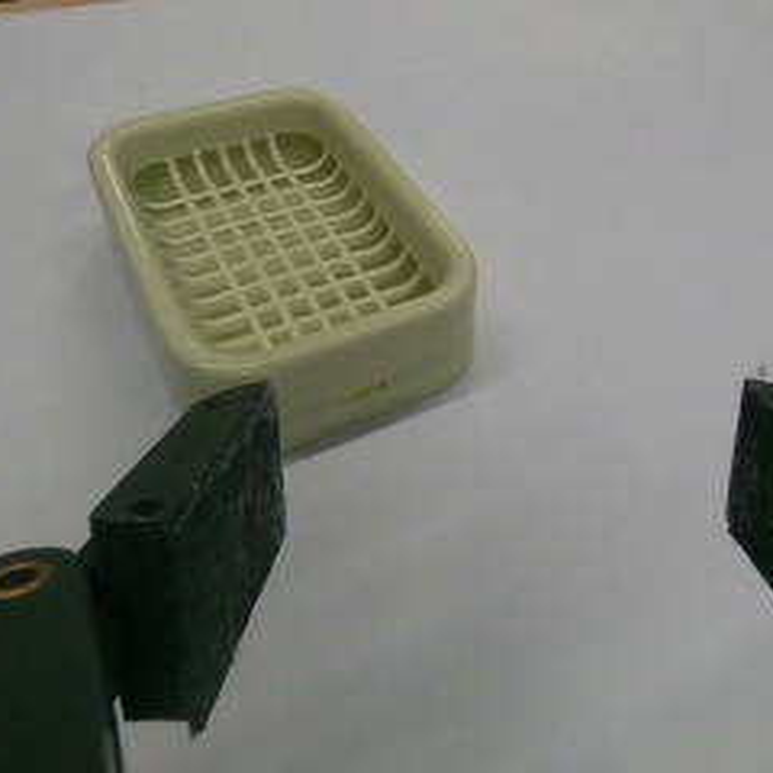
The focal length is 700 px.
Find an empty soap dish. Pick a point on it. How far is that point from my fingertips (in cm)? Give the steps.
Where the fingertips would meet: pixel (494, 433), depth ~ 11.4 cm
Empty soap dish: pixel (285, 262), depth ~ 21.0 cm
Ahead = object depth - fingertip depth = 21.0 - 11.4 = 9.6 cm
Right of the fingertips ~ -5.5 cm
Down from the fingertips ~ -4.5 cm
Distance = sqrt(ahead**2 + right**2 + down**2) = sqrt(9.6**2 + (-5.5)**2 + (-4.5)**2) = 11.9 cm
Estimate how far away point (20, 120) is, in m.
0.281
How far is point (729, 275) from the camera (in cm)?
24.3
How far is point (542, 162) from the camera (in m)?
0.282
